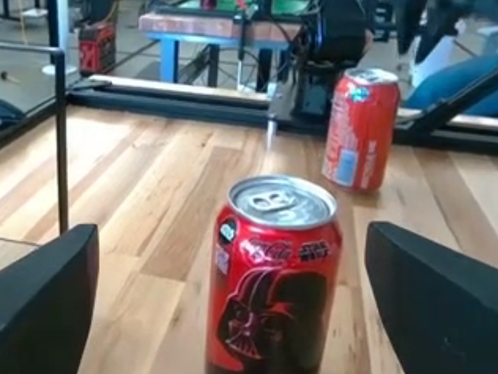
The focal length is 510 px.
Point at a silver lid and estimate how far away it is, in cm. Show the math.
Pixel: (284, 202)
Endpoints: (230, 201), (336, 201)
Size in the image = 336 - 230 = 106 px
Real size: about 5.3 cm
Distance from the camera = focal length * real size / size in the image = 510 * 5.3 / 106 = 25.5 cm
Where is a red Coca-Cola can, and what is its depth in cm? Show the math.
Pixel: (276, 251)
Endpoints: (210, 287), (330, 307)
Size in the image = sqrt((330 - 210)^2 + (307 - 287)^2) = 122 px
Real size: about 5.9 cm
Distance from the camera = focal length * real size / size in the image = 510 * 5.9 / 122 = 24.7 cm
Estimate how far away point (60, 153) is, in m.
0.314
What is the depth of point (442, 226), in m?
0.490
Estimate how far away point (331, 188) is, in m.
0.558
